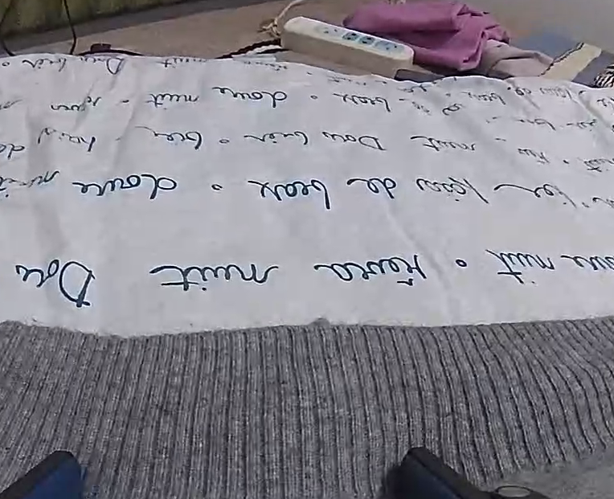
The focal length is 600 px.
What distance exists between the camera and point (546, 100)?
48.9 cm

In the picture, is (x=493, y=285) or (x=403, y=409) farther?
(x=493, y=285)

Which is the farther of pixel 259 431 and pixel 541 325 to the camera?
pixel 541 325

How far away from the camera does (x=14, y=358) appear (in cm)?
14.8

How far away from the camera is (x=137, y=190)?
259 mm

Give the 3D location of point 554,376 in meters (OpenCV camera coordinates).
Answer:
(0.077, 0.037, 0.171)

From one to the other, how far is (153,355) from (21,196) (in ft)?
0.444

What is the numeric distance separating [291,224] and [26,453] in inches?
5.91

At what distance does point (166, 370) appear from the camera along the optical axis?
5.95 inches

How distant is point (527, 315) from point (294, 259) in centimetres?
9.1

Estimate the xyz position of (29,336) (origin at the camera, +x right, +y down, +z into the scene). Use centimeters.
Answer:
(-8.1, 2.4, 16.0)

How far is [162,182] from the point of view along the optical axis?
10.60 inches

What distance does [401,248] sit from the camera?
9.53 inches

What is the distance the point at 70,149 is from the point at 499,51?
657 mm

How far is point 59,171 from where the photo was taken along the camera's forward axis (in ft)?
0.882

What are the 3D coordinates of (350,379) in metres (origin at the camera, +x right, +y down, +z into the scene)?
(0.012, 0.036, 0.163)

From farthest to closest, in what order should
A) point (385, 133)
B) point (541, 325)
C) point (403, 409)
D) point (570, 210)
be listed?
point (385, 133), point (570, 210), point (541, 325), point (403, 409)

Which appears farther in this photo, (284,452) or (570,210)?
(570,210)

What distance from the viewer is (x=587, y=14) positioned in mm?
1670

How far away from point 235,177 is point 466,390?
15.9 centimetres

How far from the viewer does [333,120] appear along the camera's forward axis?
1.189 ft

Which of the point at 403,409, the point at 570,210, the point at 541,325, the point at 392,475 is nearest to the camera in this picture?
the point at 392,475

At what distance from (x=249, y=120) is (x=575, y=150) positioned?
230 mm
